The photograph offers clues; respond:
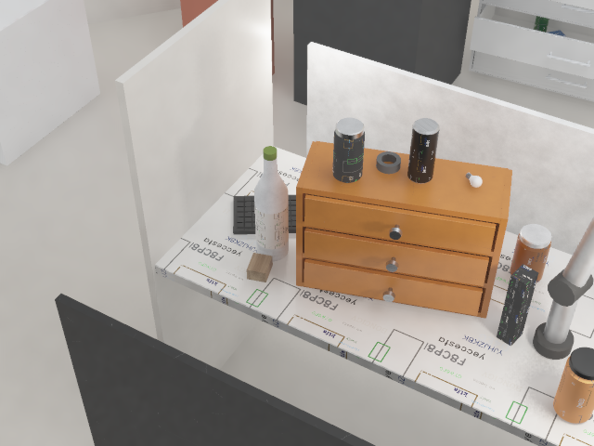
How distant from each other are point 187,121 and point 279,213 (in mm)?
291

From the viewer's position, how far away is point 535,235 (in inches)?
77.59

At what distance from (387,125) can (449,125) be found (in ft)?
0.622

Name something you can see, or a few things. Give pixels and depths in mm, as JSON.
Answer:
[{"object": "jar", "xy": [532, 249], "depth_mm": 1963}, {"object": "box", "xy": [517, 304], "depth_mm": 1824}]

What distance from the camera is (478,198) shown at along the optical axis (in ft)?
5.934

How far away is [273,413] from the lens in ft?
5.378

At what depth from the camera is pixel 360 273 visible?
1945 mm

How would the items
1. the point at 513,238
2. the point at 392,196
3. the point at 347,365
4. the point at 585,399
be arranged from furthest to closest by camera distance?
1. the point at 347,365
2. the point at 513,238
3. the point at 392,196
4. the point at 585,399

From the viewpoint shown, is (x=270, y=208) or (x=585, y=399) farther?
(x=270, y=208)

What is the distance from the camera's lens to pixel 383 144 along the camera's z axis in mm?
2521

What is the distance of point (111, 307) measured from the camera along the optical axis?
2823 millimetres

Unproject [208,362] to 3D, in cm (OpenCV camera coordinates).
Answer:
(-25.4, 40.0, 255.2)

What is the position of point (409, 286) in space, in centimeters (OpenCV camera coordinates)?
(24.5, 13.8, 193.6)

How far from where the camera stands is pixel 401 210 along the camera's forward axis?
5.925 ft

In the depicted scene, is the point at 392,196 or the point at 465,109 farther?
the point at 465,109

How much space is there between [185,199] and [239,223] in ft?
0.493

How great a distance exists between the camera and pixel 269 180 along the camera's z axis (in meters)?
1.950

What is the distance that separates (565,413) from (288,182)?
913 mm
